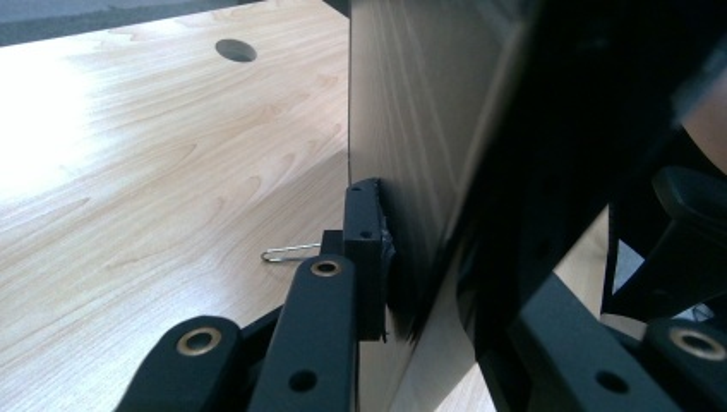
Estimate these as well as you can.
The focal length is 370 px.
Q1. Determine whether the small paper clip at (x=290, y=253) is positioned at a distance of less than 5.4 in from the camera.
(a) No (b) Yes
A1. a

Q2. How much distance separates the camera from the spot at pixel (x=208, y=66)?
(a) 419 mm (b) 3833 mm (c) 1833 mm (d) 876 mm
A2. a

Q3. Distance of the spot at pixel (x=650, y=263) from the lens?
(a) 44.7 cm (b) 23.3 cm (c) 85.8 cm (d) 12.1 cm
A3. a

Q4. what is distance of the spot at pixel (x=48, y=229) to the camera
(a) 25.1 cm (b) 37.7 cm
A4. a

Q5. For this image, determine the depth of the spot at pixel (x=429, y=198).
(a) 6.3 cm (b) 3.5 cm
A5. a

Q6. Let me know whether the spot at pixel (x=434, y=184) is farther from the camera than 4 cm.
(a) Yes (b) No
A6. a

